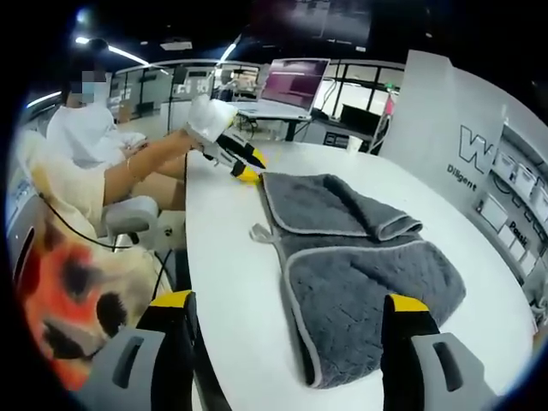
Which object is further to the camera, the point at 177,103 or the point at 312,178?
the point at 177,103

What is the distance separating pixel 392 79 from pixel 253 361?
4104 mm

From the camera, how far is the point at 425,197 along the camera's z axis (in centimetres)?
62.4

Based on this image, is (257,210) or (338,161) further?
(338,161)

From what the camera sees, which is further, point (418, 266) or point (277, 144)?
point (277, 144)

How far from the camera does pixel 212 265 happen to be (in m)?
0.197

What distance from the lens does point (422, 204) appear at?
0.537 metres

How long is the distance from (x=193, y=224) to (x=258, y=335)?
0.176 m

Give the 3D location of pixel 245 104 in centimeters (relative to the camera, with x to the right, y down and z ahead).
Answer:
(-15.4, -44.2, 63.6)

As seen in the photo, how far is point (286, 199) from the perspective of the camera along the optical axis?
1.039 ft

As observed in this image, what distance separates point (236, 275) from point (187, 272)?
17.3 cm

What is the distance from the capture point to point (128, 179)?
260mm

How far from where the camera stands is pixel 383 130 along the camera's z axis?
2205 millimetres

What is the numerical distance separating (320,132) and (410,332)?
92.77 inches

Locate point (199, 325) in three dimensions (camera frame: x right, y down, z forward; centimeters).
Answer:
(-7.9, 10.7, 13.4)

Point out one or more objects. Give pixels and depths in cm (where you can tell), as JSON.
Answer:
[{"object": "chair", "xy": [128, 210], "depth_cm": 32.6}, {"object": "seated person", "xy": [86, 128]}]

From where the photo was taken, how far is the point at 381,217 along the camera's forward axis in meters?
0.298

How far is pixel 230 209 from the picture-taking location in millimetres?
289
